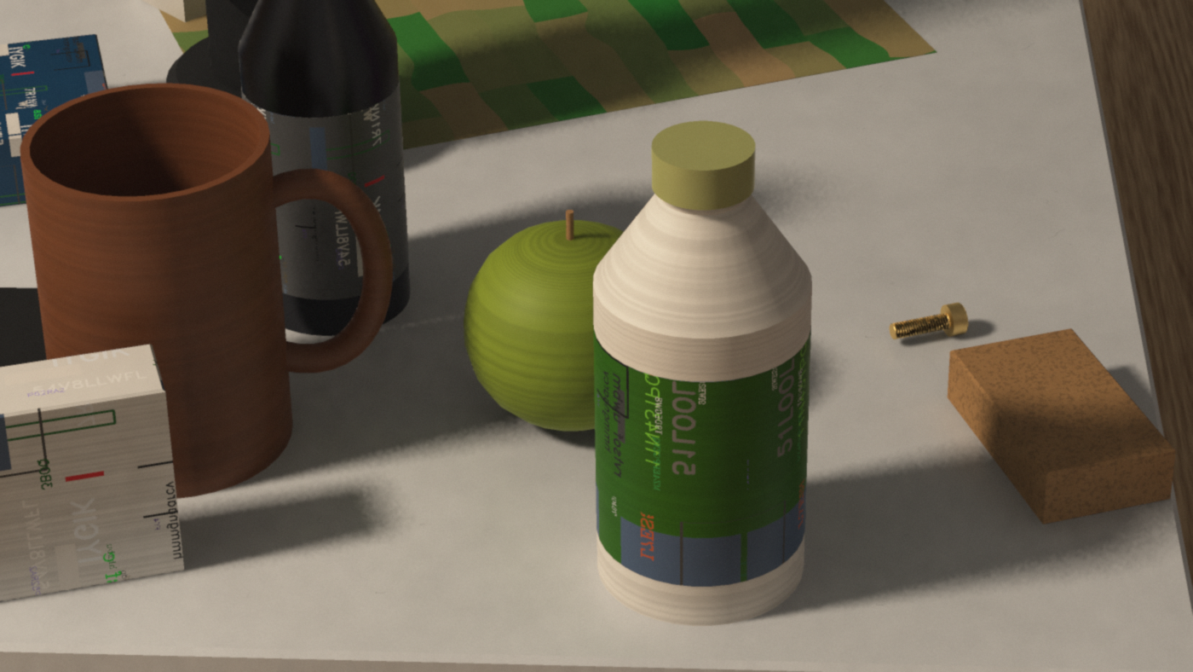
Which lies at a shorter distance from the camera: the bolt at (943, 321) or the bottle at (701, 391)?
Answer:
bottle
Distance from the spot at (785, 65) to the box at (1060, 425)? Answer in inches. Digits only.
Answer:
12
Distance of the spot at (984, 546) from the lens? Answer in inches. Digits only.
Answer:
37
